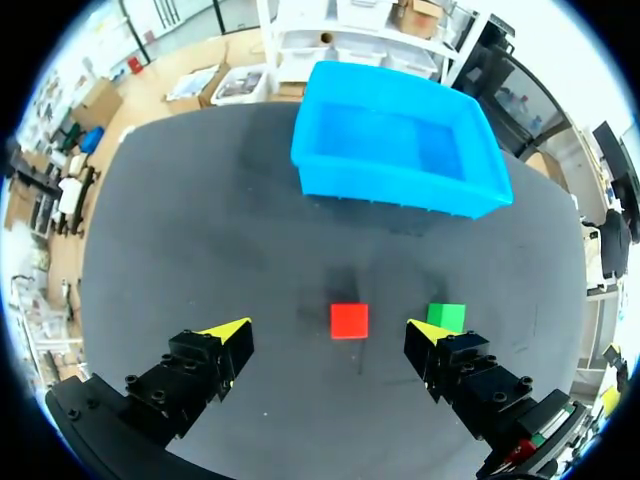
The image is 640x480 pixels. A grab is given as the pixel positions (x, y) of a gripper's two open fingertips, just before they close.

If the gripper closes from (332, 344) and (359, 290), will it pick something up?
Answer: Yes

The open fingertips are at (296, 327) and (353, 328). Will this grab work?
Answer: No

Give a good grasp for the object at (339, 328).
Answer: [[317, 318], [373, 316]]

